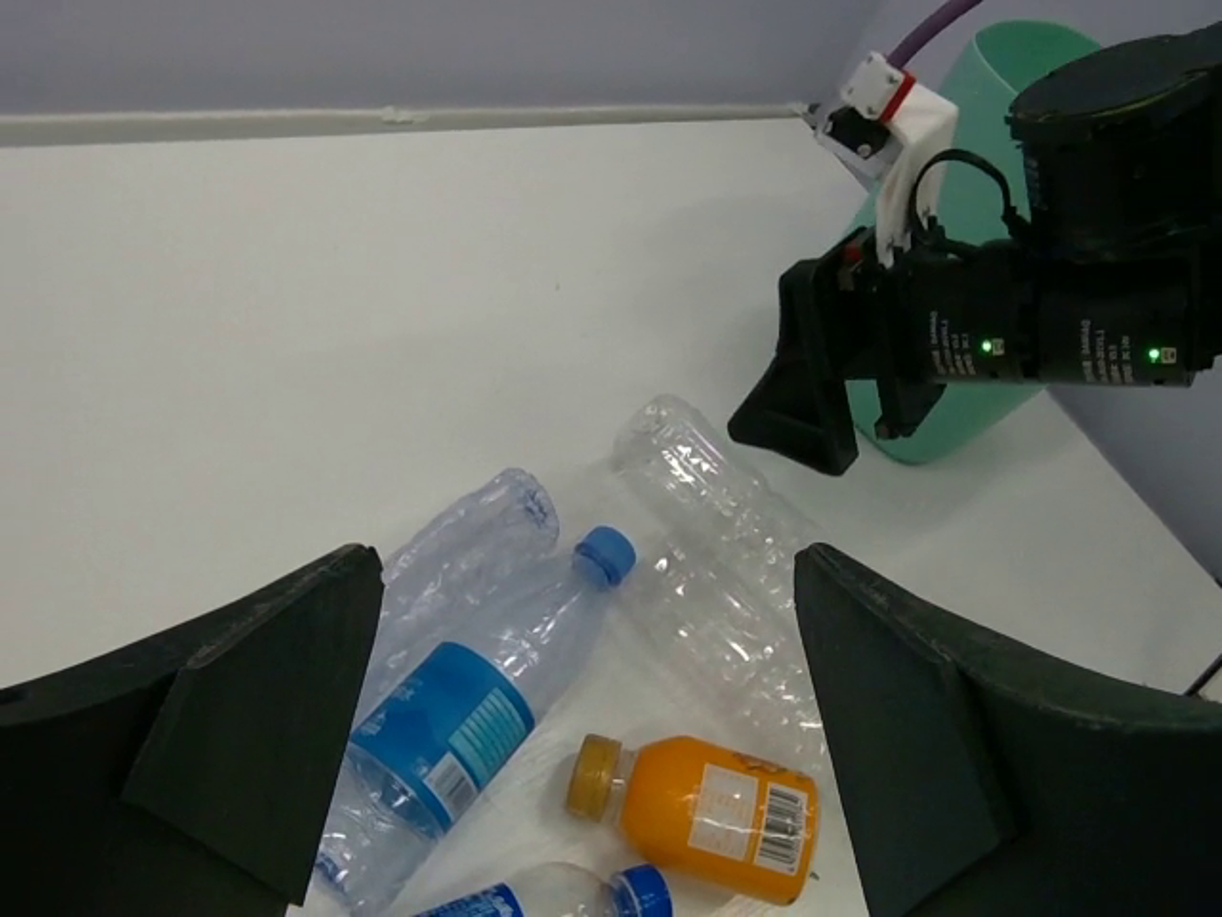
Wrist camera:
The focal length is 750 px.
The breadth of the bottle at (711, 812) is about 6 centimetres.
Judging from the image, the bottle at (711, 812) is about 12 centimetres long.
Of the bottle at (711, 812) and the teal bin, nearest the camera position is the bottle.
